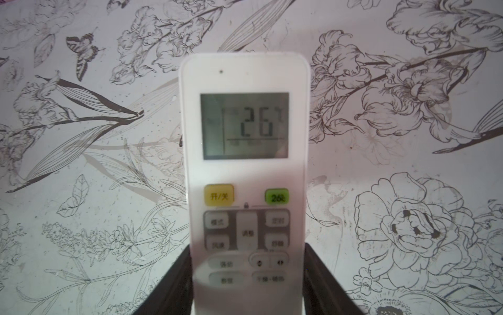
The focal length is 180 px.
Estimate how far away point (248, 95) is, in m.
0.072
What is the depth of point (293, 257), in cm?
8.1
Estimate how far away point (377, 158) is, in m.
0.195
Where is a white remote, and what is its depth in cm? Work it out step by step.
Position in the image: (245, 174)
Opposite edges: (185, 183), (306, 183)
Apparent size = 306 - 185 = 121 px
Real size ≈ 5.3 cm
Depth = focal length * real size / apparent size = 180 * 5.3 / 121 = 7.9 cm
